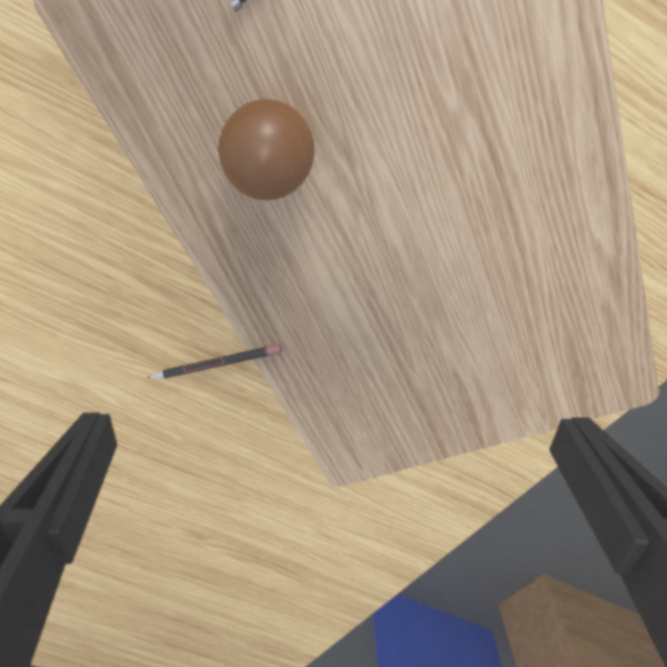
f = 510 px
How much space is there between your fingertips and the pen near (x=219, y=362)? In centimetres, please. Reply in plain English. From the fingertips, the distance to the pen near (x=219, y=362) comes to 31.6 centimetres.
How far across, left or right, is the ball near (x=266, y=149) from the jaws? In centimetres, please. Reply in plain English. Taken left-right from the claw, the ball near (x=266, y=149) is located 2.4 centimetres left.
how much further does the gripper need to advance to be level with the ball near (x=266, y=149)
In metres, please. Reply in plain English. The gripper's remaining advance to be level with the ball near (x=266, y=149) is 0.204 metres.
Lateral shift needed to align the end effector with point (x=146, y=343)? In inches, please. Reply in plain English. The TCP must translate sideways to align with point (x=146, y=343), by 5.1 inches left.
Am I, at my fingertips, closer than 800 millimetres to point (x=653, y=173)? Yep.
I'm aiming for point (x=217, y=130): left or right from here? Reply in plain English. To line up with point (x=217, y=130), the gripper must shift left.
